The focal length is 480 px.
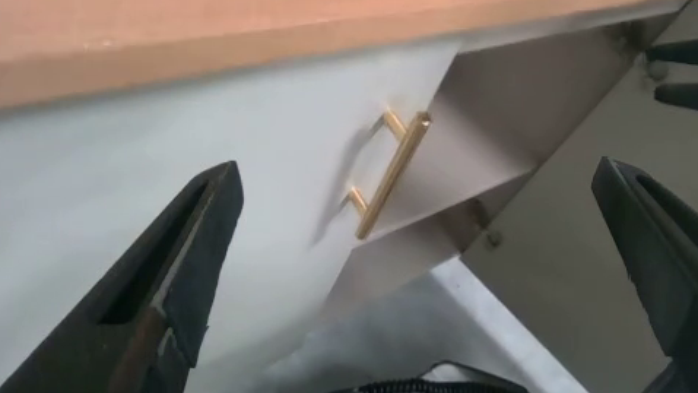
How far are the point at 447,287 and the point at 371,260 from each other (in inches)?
8.61

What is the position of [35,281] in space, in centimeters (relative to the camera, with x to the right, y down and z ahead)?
(-14.7, 4.0, 23.5)

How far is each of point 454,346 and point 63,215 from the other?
85.4 cm

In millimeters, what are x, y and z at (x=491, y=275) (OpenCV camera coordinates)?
(273, 150, 889)

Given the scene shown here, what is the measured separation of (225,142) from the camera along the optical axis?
0.772 ft

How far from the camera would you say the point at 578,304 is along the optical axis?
29.83 inches

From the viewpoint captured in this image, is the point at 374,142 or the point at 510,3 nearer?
the point at 510,3

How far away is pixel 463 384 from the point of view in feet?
2.149

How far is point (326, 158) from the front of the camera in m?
0.304

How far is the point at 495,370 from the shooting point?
0.943 meters

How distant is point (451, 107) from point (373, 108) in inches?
18.43

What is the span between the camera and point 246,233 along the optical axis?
12.94 inches

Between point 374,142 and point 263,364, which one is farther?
point 263,364

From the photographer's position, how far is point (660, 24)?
0.517 m

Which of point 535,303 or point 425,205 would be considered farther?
point 535,303

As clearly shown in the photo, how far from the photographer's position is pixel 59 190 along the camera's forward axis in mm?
198

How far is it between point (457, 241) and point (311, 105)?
735 mm

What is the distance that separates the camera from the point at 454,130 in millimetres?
699

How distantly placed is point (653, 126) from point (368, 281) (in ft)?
1.686

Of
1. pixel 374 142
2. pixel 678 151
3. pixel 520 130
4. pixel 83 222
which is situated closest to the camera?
pixel 83 222

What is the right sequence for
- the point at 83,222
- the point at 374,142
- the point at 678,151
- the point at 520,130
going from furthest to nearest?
1. the point at 520,130
2. the point at 678,151
3. the point at 374,142
4. the point at 83,222

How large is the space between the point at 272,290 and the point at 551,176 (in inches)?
18.49

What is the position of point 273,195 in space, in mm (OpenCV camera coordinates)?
(-47, -1, 307)
